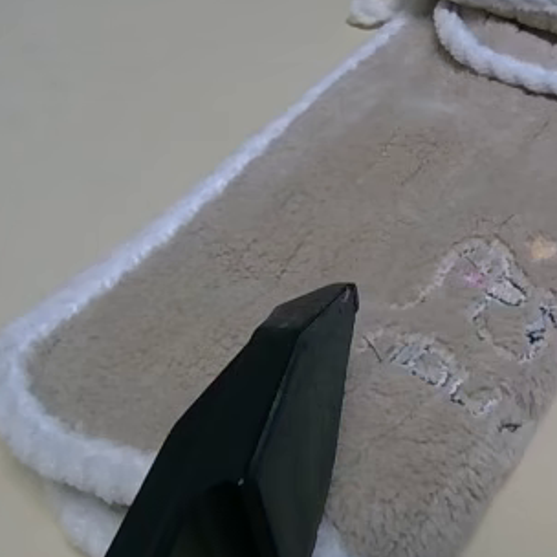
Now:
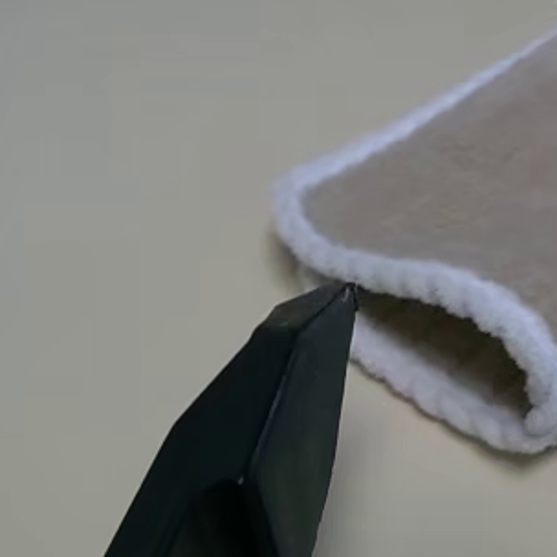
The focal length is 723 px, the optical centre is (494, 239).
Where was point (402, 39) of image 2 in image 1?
[159, 98]
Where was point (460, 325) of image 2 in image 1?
hidden
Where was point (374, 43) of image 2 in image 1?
[125, 107]
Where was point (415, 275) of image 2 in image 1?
hidden
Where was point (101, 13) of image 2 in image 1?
out of view
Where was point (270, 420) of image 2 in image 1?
on the gripper
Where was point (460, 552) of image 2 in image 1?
out of view
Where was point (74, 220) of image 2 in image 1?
out of view
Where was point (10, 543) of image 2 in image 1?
out of view
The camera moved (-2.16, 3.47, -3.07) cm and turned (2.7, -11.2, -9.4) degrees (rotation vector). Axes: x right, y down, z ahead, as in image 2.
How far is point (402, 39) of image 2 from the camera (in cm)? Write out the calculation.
Same point in image 1: (159, 98)
Lens distortion: small
Corrected for the turn = (159, 98) rotated by (-2.7, 11.2, 9.4) degrees = (342, 103)
Parallax in y = 103 - 39 = 64 px
Pixels from centre = 103 - 239 = -136 px
Depth = (focal length * move down - pixels from centre * move ahead) / parallax = (723 * 3.47 - (-136) * (-3.07)) / 64 = (2508.81 - 417.52) / 64 = 2091.29 / 64 = 32.7 cm
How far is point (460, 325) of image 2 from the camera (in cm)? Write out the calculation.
Same point in image 1: hidden, so can't triangulate
Depth: about 17.9 cm
